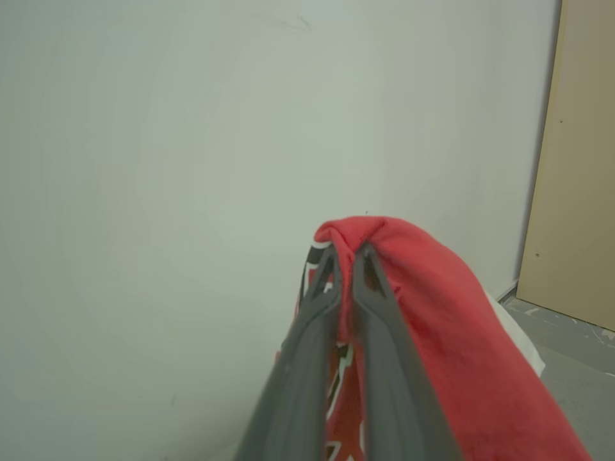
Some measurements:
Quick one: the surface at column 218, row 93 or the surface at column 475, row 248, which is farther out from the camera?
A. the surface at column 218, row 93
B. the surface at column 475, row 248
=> B
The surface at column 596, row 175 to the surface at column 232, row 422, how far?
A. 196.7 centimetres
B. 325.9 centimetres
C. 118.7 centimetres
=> C
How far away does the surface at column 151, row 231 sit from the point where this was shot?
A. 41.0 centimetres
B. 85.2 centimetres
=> A
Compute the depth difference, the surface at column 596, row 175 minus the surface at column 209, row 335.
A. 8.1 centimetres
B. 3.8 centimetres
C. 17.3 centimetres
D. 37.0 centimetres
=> D
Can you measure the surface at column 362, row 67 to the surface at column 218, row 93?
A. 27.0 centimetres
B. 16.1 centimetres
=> A
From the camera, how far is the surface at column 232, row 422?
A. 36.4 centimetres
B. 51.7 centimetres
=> B
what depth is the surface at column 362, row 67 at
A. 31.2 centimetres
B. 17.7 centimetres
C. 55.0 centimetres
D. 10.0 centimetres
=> C
